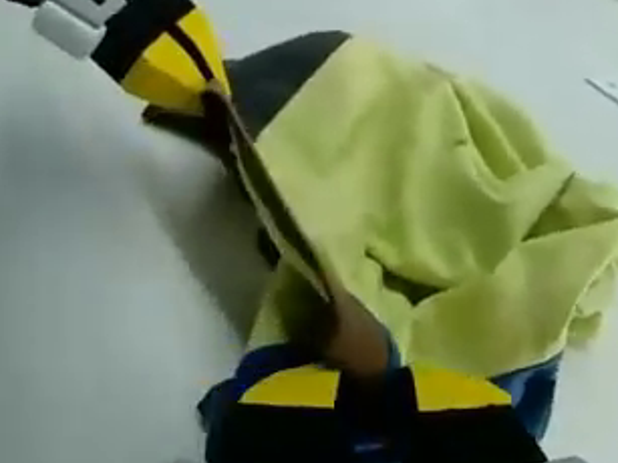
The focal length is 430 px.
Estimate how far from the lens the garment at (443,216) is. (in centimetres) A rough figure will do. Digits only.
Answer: 19
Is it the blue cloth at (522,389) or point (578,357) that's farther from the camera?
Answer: point (578,357)
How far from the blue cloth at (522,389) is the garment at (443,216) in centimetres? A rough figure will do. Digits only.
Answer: 9
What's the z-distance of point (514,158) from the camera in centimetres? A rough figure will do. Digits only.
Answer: 23
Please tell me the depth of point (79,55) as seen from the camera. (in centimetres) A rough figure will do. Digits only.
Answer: 15
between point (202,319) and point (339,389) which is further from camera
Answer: point (202,319)
